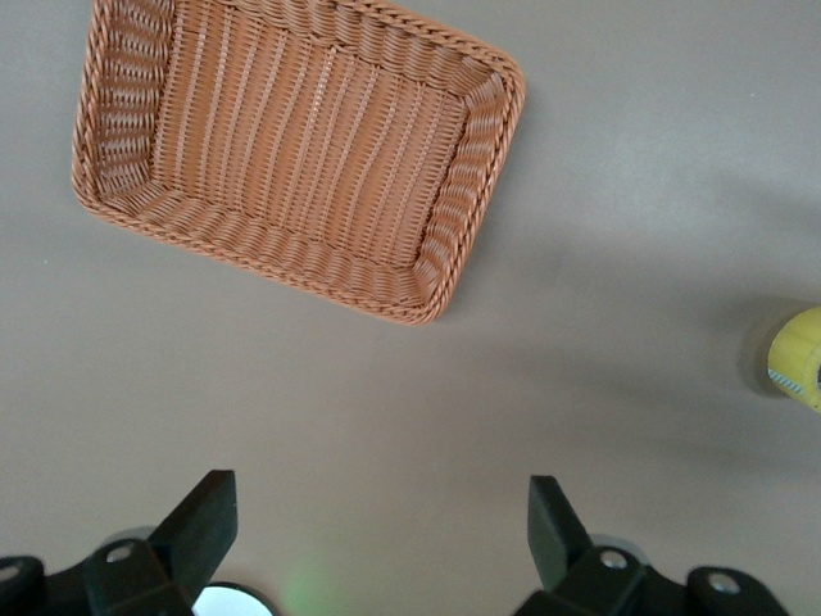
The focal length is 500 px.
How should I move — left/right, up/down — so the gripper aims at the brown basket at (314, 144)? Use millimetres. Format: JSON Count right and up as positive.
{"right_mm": -85, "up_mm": 195}
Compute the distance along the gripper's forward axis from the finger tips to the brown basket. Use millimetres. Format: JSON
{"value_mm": 324}
